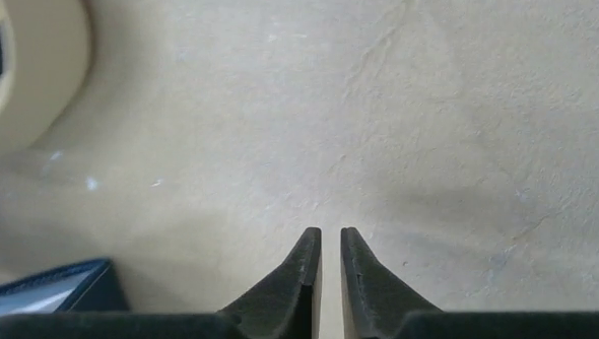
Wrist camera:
<question>I'm trying to tell which is farther from the camera, the point at (282, 269) or the point at (16, 174). Tell me briefly.</question>
<answer>The point at (16, 174) is the farther one.</answer>
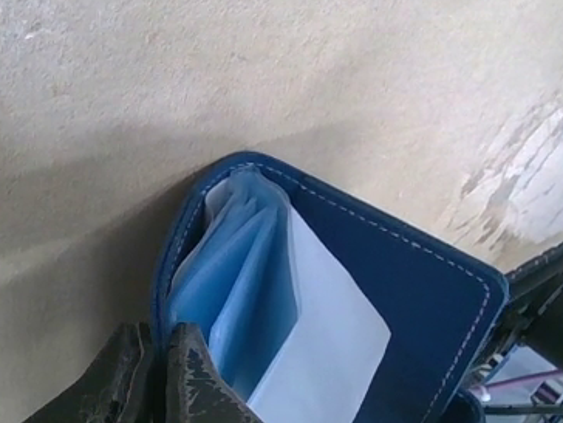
<question>I'm trying to tell which is farther from the camera, the point at (310, 381) or the point at (93, 28). Tell me briefly.</question>
<answer>The point at (310, 381) is the farther one.</answer>
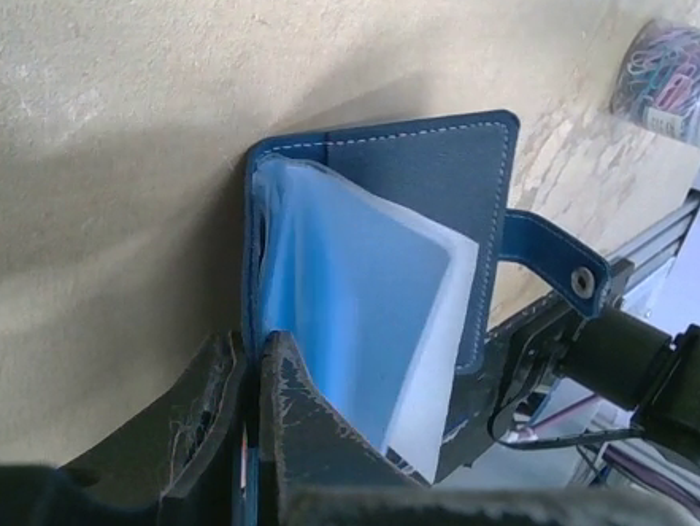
<question>I'm trying to tell which is farther from the camera, the point at (219, 469) or the point at (64, 294). Tell me briefly.</question>
<answer>The point at (64, 294) is the farther one.</answer>
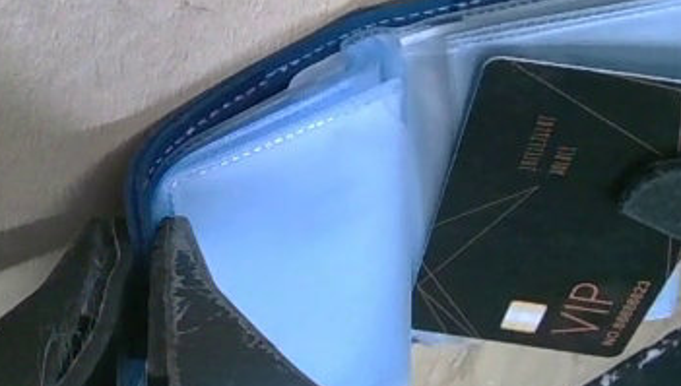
<question>I'm trying to tell which is farther from the camera, the point at (464, 359) or the point at (453, 255). Tell me briefly.</question>
<answer>The point at (464, 359) is the farther one.</answer>
